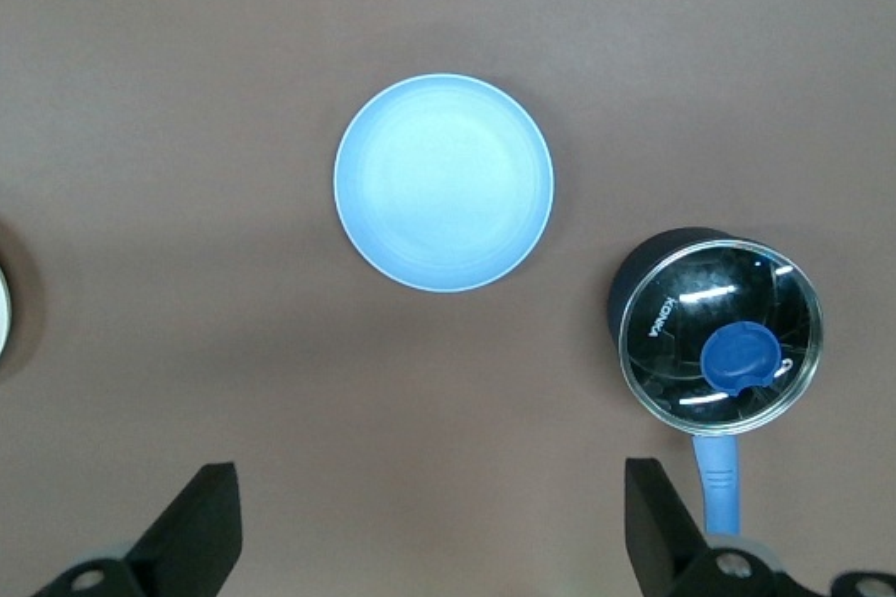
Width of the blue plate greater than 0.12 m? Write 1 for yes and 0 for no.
1
